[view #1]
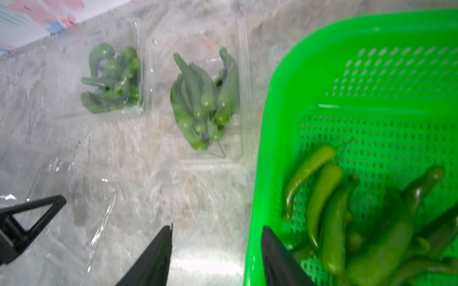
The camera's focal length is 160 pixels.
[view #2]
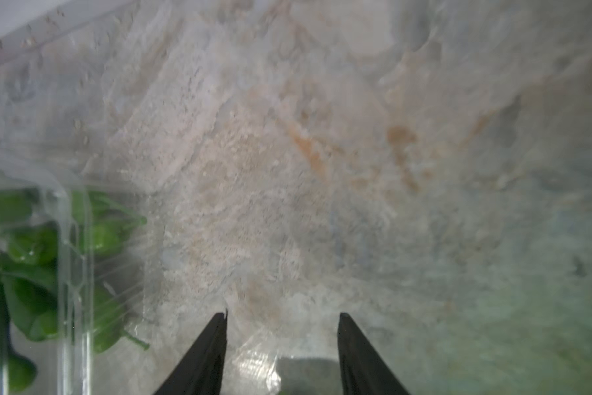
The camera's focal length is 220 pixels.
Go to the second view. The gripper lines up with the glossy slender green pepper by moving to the left.
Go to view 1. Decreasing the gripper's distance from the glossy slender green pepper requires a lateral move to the right.
